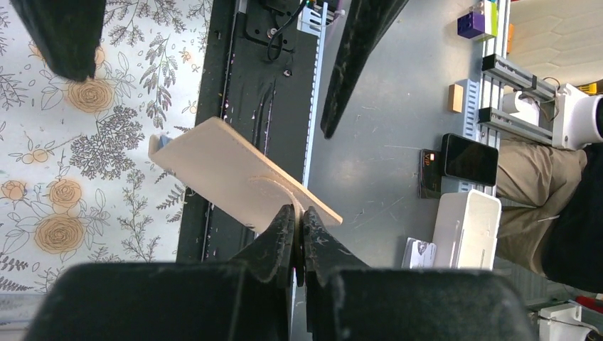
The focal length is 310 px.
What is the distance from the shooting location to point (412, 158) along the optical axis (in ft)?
1.756

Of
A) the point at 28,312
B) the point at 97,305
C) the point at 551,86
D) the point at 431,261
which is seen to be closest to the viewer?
the point at 97,305

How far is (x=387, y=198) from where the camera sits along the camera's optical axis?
1.666 feet

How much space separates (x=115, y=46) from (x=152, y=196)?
0.168m

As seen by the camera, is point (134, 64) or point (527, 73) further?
point (527, 73)

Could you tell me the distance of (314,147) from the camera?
0.442 m

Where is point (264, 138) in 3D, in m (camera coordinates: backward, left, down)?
(-0.407, 0.052, -0.046)

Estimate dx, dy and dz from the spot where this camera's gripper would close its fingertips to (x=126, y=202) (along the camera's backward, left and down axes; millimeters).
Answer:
(-184, 191, 13)

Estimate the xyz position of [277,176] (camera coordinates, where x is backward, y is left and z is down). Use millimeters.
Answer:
(-164, 14, 1)

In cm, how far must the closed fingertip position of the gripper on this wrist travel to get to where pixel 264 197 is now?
4.1

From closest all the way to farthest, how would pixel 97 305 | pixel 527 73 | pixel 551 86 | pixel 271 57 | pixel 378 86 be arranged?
1. pixel 97 305
2. pixel 271 57
3. pixel 378 86
4. pixel 527 73
5. pixel 551 86

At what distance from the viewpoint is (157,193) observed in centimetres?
34.8

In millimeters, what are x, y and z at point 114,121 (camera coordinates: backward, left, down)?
(-328, 204, -56)

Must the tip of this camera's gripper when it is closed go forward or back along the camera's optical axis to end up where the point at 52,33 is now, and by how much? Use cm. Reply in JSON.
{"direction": "back", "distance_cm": 5.6}

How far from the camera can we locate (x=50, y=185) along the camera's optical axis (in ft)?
0.990

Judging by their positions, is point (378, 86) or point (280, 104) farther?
point (378, 86)

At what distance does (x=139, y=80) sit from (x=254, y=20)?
0.535ft

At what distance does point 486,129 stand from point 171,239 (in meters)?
0.632

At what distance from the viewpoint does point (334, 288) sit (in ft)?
0.118

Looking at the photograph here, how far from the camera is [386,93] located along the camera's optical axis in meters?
0.506

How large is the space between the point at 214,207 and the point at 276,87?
179 mm

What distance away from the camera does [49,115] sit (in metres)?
0.302

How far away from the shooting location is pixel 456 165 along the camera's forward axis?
572mm

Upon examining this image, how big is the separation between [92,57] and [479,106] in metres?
0.689

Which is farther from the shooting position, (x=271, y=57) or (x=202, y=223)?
(x=271, y=57)

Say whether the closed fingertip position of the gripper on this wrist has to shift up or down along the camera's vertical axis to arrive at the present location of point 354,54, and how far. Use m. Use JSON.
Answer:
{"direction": "up", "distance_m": 0.052}

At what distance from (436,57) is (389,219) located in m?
0.315
